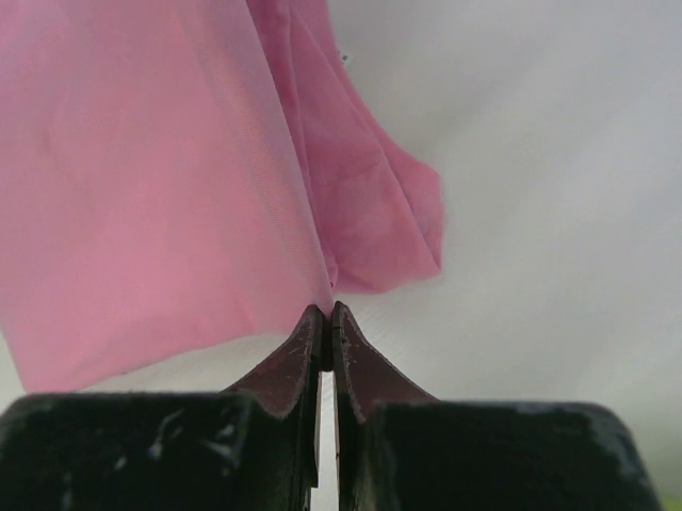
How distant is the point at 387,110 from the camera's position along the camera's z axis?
248mm

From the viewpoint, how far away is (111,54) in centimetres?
20.6

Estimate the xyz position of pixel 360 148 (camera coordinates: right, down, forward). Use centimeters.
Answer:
(1.1, -6.2, 23.5)

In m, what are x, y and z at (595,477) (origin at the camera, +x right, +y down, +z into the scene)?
(0.019, 0.016, 0.031)

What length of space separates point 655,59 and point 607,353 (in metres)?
0.194

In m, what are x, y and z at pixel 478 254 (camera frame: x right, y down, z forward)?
(0.085, -0.003, 0.257)

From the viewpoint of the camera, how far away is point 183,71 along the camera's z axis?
0.662 ft

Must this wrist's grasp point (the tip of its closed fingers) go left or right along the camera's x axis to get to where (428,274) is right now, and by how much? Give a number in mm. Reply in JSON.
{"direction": "right", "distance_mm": 57}

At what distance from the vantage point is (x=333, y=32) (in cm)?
23.8

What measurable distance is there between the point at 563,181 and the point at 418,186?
97mm

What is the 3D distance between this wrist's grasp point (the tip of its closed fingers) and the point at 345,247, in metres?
0.094

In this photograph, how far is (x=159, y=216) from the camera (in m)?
0.222

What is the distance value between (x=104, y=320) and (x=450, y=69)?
0.810 ft

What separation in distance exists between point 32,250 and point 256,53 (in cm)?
16.5

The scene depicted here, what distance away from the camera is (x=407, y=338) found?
0.254 meters

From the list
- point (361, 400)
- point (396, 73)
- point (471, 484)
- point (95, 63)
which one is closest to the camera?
point (471, 484)

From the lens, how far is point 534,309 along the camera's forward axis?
0.262 metres

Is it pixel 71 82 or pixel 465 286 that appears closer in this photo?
pixel 71 82

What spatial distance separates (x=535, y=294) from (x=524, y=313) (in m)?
0.014

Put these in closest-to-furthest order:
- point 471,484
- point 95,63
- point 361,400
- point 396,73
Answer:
point 471,484 → point 361,400 → point 95,63 → point 396,73

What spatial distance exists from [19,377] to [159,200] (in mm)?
127

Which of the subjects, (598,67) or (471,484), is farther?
(598,67)

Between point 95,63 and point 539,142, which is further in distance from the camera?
point 539,142

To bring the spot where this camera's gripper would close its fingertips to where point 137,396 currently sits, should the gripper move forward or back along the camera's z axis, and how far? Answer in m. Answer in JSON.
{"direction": "back", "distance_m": 0.114}

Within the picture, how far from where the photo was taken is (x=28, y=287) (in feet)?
0.733

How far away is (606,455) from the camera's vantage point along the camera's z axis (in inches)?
1.24

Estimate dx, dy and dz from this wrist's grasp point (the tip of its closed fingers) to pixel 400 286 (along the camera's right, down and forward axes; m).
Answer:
(0.039, -0.003, 0.103)
